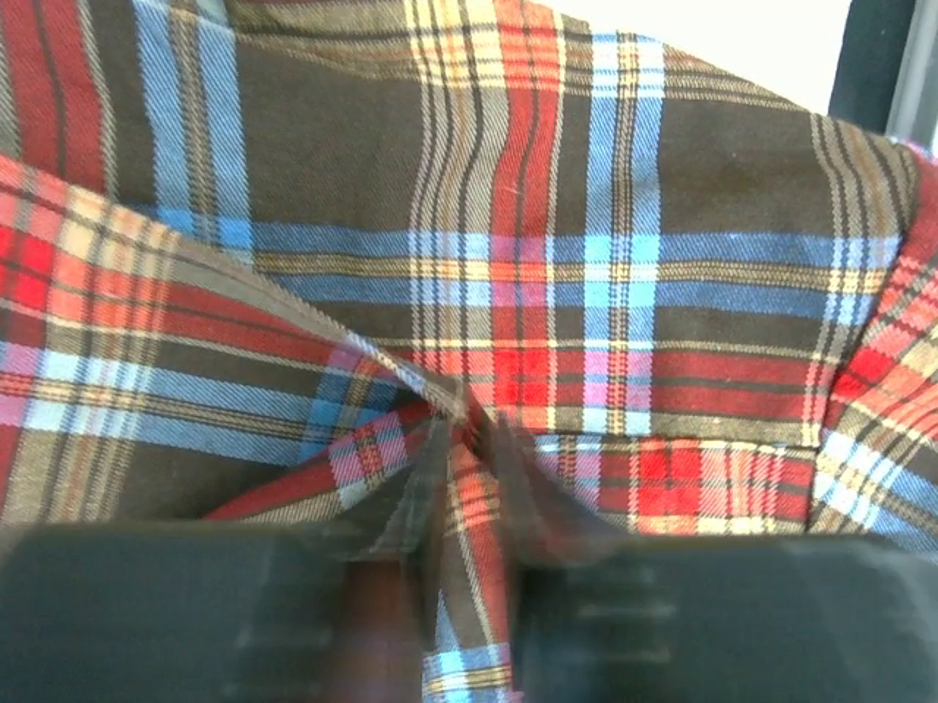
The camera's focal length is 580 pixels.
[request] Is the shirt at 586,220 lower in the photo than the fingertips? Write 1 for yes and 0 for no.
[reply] 0.
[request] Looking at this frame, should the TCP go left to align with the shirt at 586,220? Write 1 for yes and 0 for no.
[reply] 0
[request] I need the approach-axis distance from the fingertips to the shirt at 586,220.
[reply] 0.049 m.
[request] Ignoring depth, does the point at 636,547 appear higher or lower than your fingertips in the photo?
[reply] Lower.
